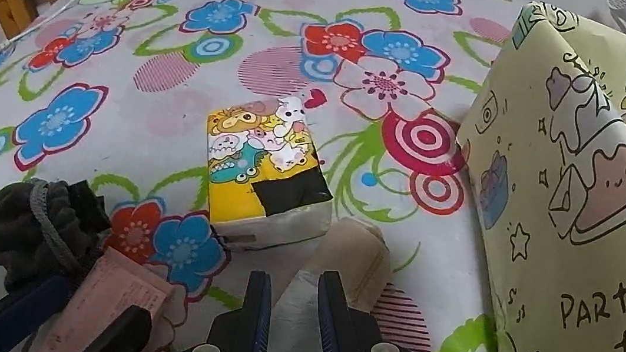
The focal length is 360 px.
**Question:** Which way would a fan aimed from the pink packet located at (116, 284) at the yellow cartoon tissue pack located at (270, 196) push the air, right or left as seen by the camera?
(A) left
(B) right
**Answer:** (B)

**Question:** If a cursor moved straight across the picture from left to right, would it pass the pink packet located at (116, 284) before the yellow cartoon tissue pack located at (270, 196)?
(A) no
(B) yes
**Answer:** (B)

